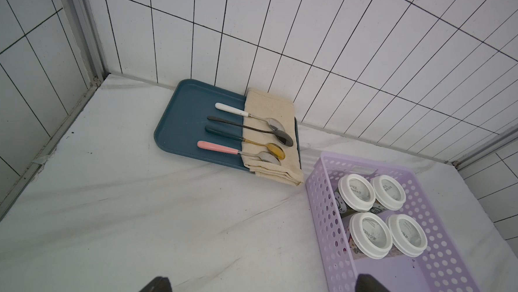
If the goal is alignment with the dark blue tray at <180, 129>, is the correct sideways move for the gripper right or left?
Left
With the gripper not moving, is it right or left that the yogurt cup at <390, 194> must go in the image to align with it?
Left
Which vertical direction in the frame gets the dark blue tray at <180, 129> over to the yogurt cup?
Down
